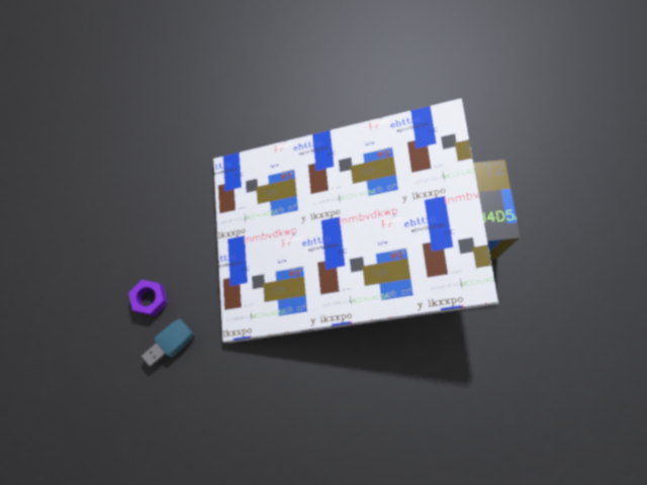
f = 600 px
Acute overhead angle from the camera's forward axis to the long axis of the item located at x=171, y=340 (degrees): 50 deg
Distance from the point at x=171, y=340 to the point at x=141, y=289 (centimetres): 3.8cm
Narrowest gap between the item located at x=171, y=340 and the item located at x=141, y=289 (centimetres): 1.3cm
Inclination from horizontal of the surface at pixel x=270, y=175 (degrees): 18 deg
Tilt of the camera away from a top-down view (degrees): 16 deg
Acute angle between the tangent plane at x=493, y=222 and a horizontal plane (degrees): 0 deg
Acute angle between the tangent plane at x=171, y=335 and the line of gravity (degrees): 90 deg
